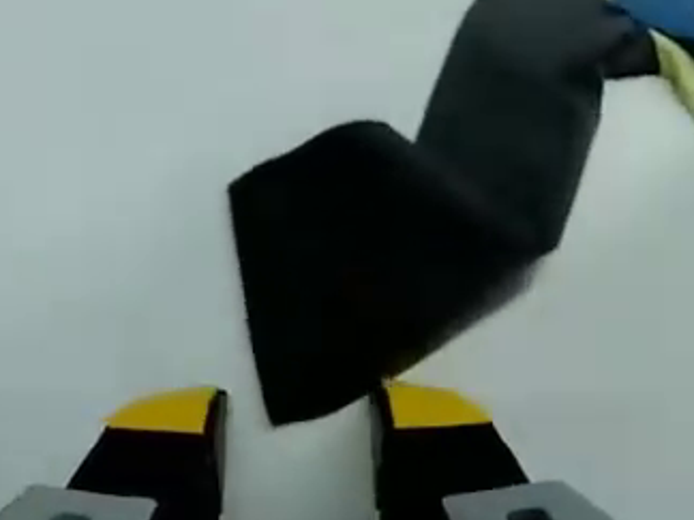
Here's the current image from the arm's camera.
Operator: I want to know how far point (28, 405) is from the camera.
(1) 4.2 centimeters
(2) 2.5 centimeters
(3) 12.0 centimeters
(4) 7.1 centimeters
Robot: 3
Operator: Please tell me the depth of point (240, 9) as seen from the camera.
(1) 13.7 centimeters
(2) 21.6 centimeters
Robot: 2
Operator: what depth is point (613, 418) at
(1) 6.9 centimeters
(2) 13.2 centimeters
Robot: 2
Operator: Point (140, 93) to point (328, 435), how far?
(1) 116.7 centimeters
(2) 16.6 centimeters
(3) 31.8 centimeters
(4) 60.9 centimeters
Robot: 2
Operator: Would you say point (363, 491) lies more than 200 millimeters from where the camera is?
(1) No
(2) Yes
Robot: 1
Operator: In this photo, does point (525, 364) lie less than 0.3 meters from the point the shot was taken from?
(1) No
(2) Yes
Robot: 2
